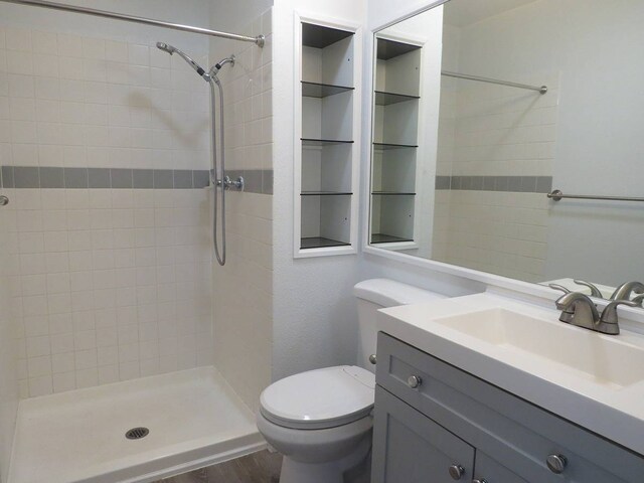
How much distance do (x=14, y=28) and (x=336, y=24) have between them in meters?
1.65

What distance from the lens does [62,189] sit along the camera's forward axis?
8.19 ft

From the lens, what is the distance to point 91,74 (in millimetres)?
2488

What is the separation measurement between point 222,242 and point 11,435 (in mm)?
1351

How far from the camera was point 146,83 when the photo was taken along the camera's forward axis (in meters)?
2.63

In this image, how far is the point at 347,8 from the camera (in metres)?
2.09

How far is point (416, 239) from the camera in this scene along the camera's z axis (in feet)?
6.72

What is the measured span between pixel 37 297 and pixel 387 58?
2238 mm

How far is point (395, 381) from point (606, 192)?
2.77 ft

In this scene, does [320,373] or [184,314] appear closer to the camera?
[320,373]

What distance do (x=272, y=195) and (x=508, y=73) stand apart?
3.44ft

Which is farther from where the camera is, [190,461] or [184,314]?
[184,314]

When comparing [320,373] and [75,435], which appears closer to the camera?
[320,373]

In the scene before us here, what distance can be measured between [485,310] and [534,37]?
94 cm

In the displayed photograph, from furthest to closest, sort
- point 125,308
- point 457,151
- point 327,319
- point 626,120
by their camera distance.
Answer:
point 125,308 > point 327,319 > point 457,151 > point 626,120

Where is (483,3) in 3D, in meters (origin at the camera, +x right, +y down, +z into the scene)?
(0.61, -0.90, 1.73)

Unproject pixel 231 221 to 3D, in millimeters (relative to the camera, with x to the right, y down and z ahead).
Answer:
(-496, -108, 2512)

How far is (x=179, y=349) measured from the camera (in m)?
2.91

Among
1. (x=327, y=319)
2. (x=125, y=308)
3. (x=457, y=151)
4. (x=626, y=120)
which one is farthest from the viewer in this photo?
(x=125, y=308)

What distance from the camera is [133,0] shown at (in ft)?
8.41

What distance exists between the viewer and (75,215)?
100 inches

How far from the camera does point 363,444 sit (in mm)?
1708

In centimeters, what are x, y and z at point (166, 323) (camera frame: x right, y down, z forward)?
(-97, 51, 286)
